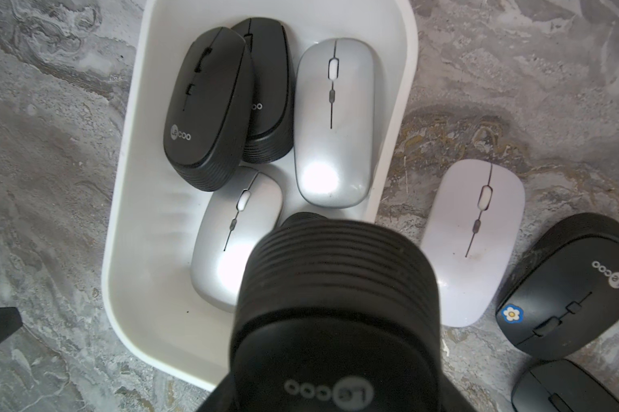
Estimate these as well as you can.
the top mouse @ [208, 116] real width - 4.9 cm
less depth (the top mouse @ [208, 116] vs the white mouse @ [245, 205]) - the top mouse
